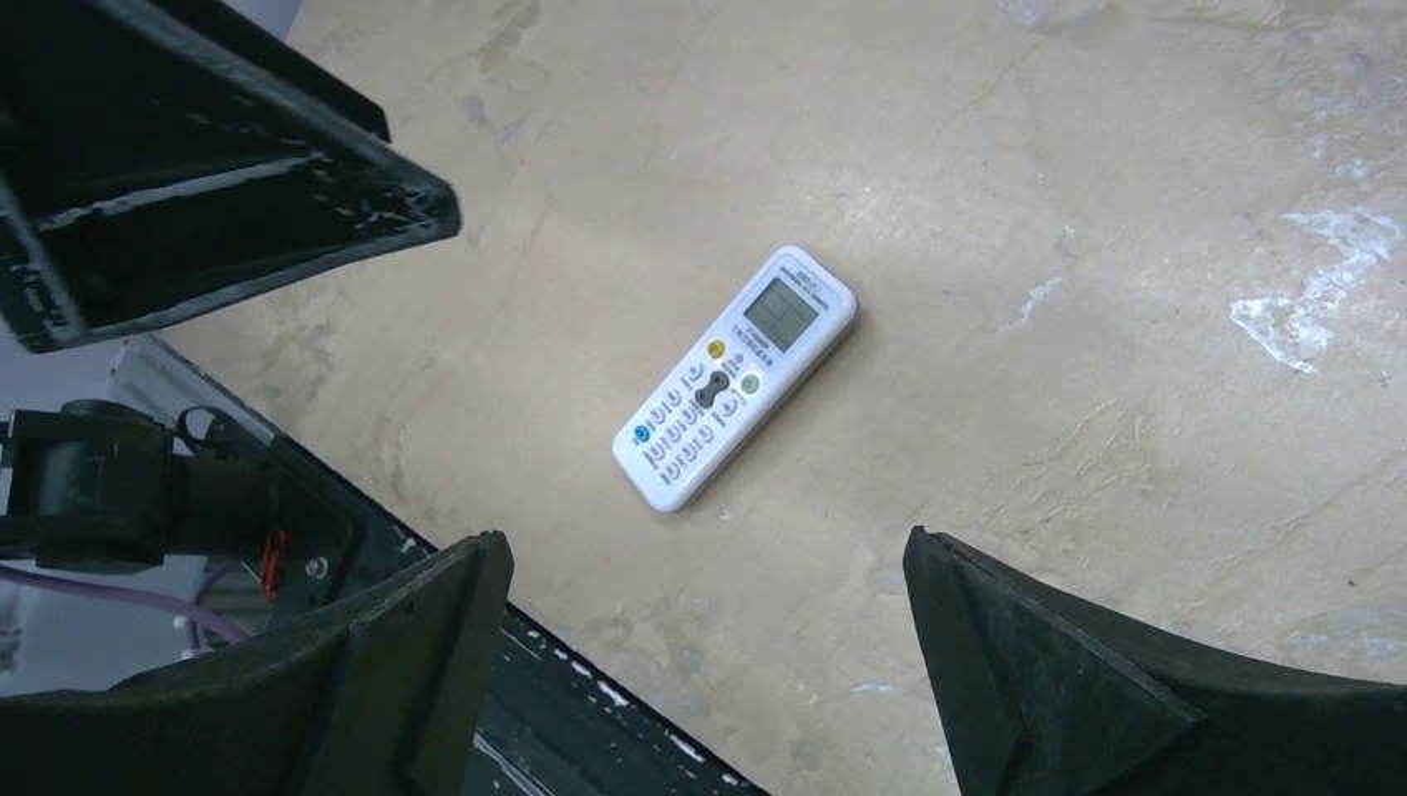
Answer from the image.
Input: Looking at this picture, how long is the remote control near (788,315)?
Output: 13.0 cm
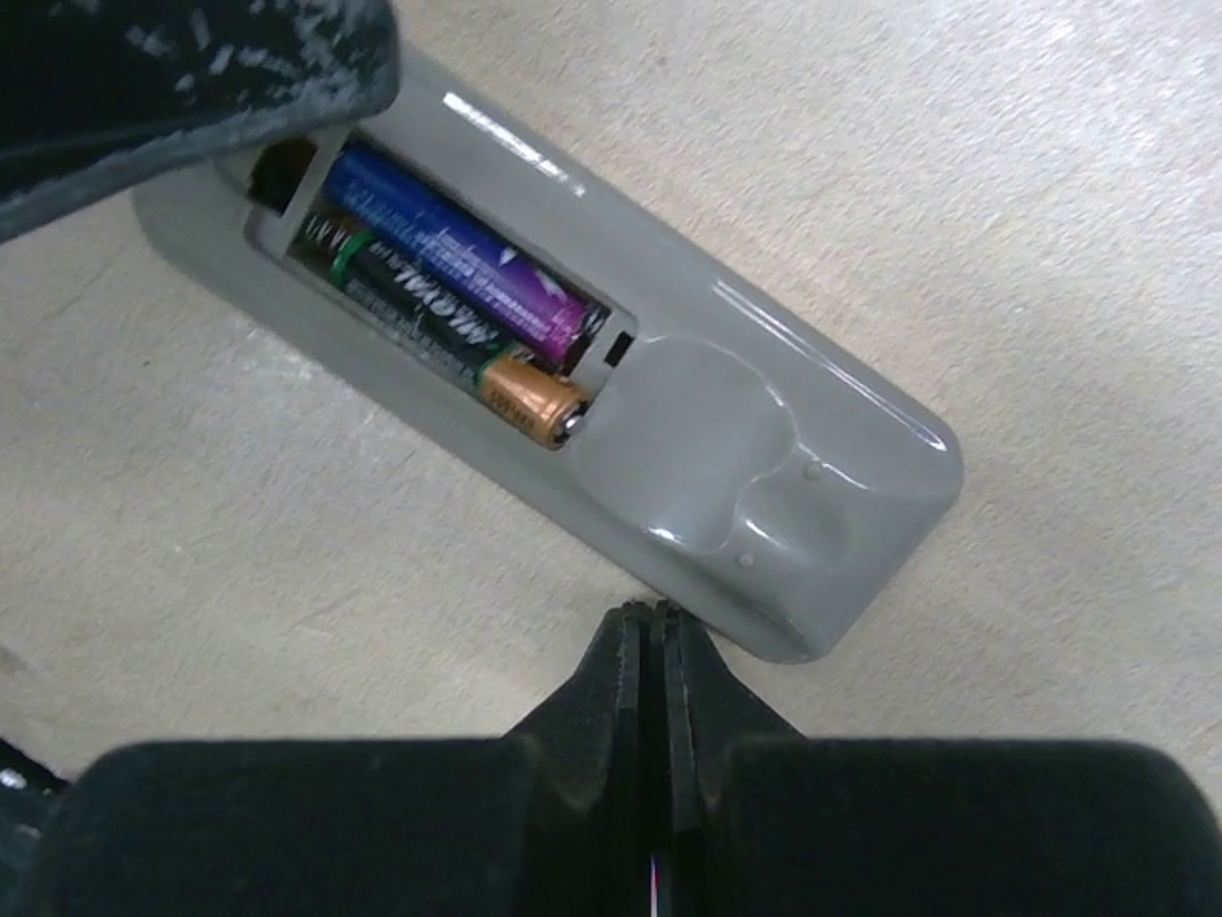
Input: Looking at this picture, how long is the purple cylindrical battery near (552,319)?
Output: 4.4 cm
